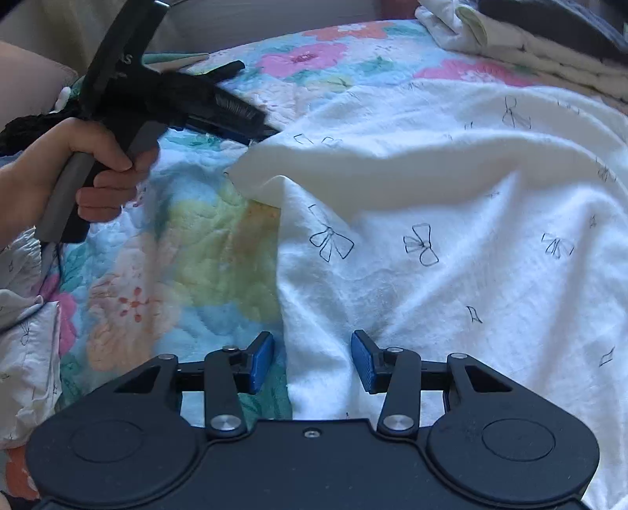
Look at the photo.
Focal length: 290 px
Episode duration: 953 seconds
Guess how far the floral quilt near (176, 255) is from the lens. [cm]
21 cm
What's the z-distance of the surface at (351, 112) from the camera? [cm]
25 cm
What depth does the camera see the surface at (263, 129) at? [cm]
21 cm
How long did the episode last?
The episode lasted 953 seconds.
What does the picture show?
A hand holds a black gripper device at the edge of a white patterned cloth on a floral quilt, with another black gripper with blue tips in the foreground.
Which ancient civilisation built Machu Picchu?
Machu Picchu was built by the Inca civilisation.
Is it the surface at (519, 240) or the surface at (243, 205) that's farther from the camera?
The surface at (243, 205)
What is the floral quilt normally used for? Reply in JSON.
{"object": "floral quilt", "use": "covering a bed and keeping people warm"}
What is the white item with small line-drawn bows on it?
A piece of white fabric
